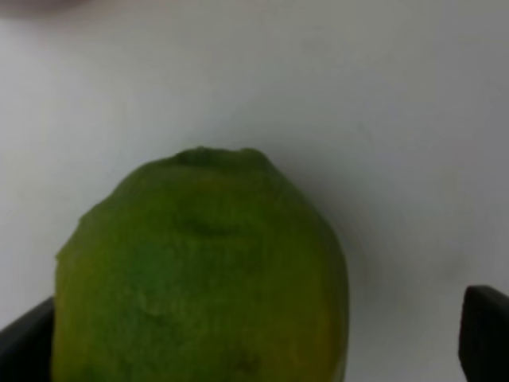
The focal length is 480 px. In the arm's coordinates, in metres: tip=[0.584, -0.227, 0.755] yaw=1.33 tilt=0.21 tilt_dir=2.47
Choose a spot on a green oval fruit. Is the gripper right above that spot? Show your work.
Green oval fruit: pixel (203, 274)
Spot straight below the gripper: (262, 282)
Offset right in the image: about -0.015 m
Offset up in the image: about 0.024 m
Image right, in the arm's axes = (cos(yaw), sin(yaw)) = (cos(1.33), sin(1.33)) = (0.238, 0.971)
Image up, in the arm's axes = (-sin(yaw), cos(yaw)) = (-0.971, 0.238)
Move = offset right * image right + offset up * image up = -0.015 * (0.238, 0.971) + 0.024 * (-0.971, 0.238) = (-0.027, -0.009) m
Goal = tip + move = (0.584, -0.227) + (-0.027, -0.009) = (0.557, -0.236) m
Length of the move = sqrt((-0.027)^2 + (-0.009)^2) = 0.028 m
Lined up (within 0.02 m)? 0.028 >= 0.02, so no
